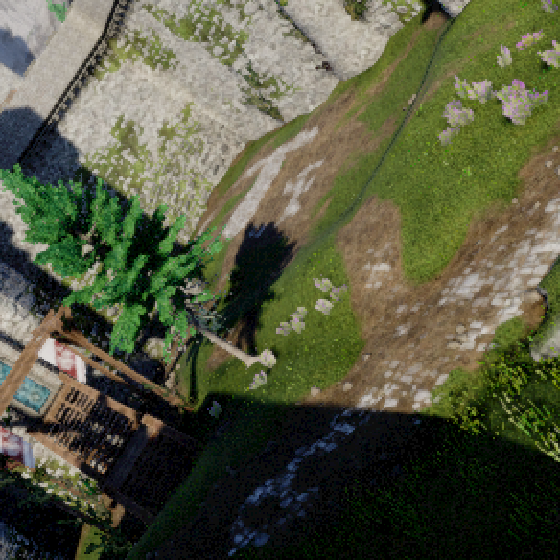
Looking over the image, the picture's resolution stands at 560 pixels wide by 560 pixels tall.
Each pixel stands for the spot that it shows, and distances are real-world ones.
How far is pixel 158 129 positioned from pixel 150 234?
27.6m

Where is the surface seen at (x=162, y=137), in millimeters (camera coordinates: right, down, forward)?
(-9202, -10457, 47726)

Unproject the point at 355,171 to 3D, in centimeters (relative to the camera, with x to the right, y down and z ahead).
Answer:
(310, -453, 2926)

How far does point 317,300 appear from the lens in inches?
869

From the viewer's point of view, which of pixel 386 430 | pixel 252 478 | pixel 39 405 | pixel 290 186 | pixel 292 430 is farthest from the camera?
pixel 290 186

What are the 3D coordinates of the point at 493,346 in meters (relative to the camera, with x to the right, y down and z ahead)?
(4.52, 1.56, 14.16)

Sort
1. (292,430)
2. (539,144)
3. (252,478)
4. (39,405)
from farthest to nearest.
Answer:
(39,405) → (539,144) → (292,430) → (252,478)

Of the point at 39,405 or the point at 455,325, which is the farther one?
the point at 39,405

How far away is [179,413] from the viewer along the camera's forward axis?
2570 centimetres

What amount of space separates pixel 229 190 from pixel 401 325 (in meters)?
28.8

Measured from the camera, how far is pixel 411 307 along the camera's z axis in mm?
18079

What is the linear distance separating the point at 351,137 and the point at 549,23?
1120cm

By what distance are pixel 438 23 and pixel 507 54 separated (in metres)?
9.92

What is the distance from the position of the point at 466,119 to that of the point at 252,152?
25.9m

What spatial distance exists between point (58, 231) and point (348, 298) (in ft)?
32.7

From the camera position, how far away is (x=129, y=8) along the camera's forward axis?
141ft

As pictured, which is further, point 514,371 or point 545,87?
point 545,87

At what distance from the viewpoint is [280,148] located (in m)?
40.4

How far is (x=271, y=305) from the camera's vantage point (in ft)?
83.1

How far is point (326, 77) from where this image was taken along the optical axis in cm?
4010

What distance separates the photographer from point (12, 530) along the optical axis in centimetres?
2819

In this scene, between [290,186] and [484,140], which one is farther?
[290,186]

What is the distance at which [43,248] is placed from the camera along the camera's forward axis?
114ft
